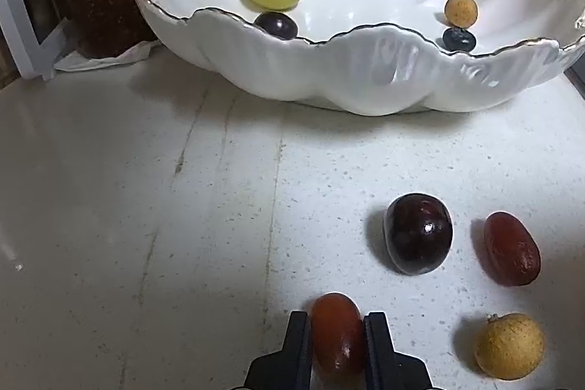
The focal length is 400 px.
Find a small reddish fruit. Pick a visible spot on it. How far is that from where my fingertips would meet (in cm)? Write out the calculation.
Where the fingertips would meet: pixel (335, 325), depth ~ 13.1 cm
Small reddish fruit: pixel (338, 333), depth ~ 11.4 cm
Forward = object depth - fingertip depth = 11.4 - 13.1 = -1.7 cm
Right of the fingertips ~ 0.1 cm
Down from the fingertips ~ -0.2 cm
Straight-line distance = sqrt(forward**2 + right**2 + down**2) = sqrt((-1.7)**2 + 0.1**2 + (-0.2)**2) = 1.7 cm
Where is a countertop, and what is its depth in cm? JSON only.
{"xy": [51, 236], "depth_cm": 14.9}
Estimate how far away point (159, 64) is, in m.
0.24
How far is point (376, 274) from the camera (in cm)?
14.4
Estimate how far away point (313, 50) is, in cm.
13.0
